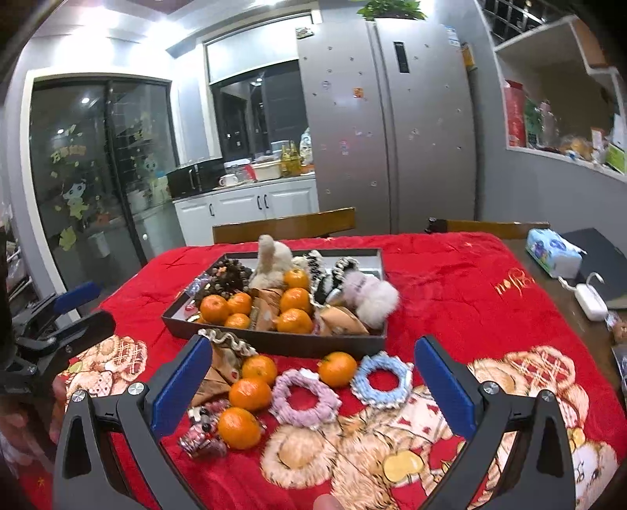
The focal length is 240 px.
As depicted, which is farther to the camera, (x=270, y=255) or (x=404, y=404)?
(x=270, y=255)

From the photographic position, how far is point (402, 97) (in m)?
0.931

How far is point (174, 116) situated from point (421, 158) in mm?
2278

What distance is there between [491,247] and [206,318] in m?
0.556

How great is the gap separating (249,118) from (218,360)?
2.300 meters

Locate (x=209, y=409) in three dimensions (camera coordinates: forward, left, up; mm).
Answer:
(191, 102, -141)

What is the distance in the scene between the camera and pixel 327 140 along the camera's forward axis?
1122 millimetres

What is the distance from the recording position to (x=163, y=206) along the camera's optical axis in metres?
1.903

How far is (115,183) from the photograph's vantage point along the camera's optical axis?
1.303 m

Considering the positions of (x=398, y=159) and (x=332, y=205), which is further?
(x=332, y=205)

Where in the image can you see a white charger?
[590,300]

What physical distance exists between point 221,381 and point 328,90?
4.197ft

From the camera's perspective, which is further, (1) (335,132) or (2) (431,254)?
(1) (335,132)

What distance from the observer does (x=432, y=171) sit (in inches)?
42.78

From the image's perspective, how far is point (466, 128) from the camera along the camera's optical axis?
924mm

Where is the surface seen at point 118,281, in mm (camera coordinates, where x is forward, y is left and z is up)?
(1431, 1525, -117)

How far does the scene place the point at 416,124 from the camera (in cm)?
98.6

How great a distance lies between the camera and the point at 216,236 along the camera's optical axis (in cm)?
78.4
